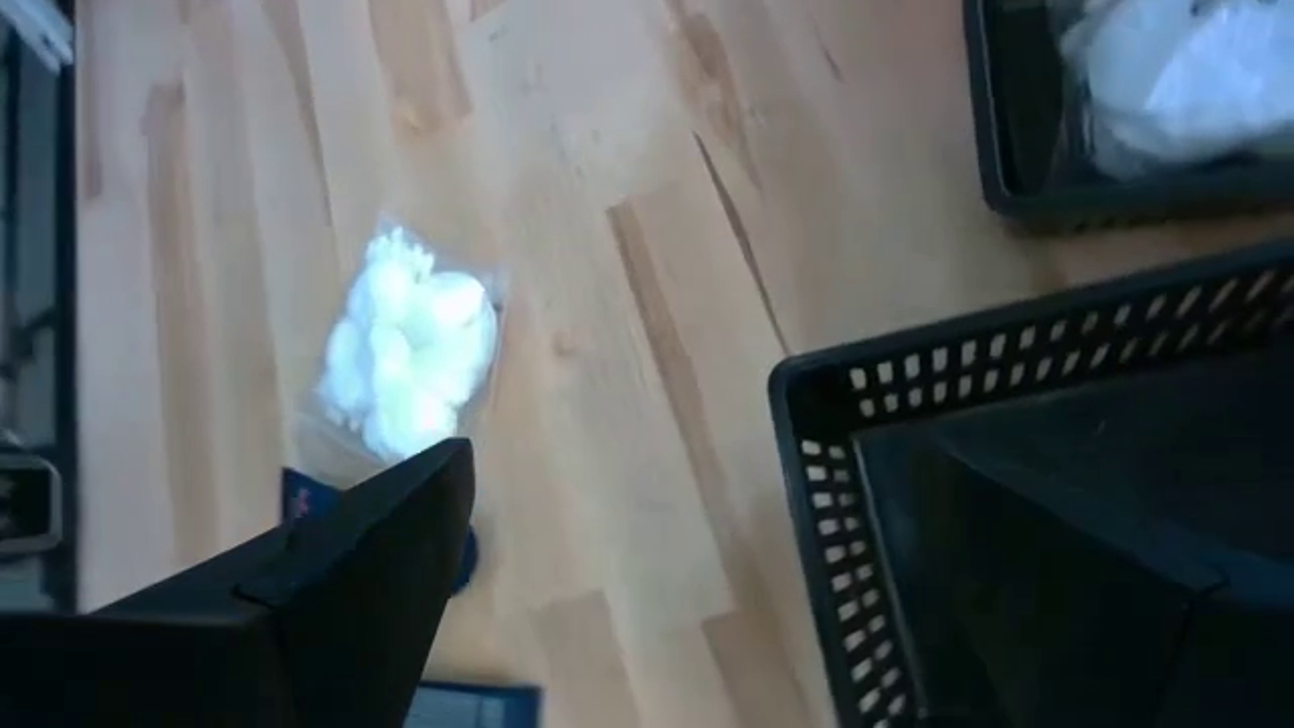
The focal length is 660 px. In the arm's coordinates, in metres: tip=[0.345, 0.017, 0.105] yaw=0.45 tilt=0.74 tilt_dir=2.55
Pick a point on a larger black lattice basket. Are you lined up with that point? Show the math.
Larger black lattice basket: at (931, 381)
Spot straight below the gripper: (787, 494)
Gap right in the image ≈ 0.035 m
Gap up in the image ≈ 0.031 m
Image right, in the arm's axes = (cos(yaw), sin(yaw)) = (cos(0.45), sin(0.45)) = (0.900, 0.435)
Image up, in the arm's axes = (-sin(yaw), cos(yaw)) = (-0.435, 0.900)
Move = gap right × image right + gap up × image up = 0.035 × (0.900, 0.435) + 0.031 × (-0.435, 0.900) = (0.018, 0.043) m
Target = tip + move = (0.345, 0.017) + (0.018, 0.043) = (0.363, 0.060) m
Distance to move = √(0.018² + 0.043²) = 0.047 m
Lined up (within 0.02 m)? 0.047 ≥ 0.02, so no
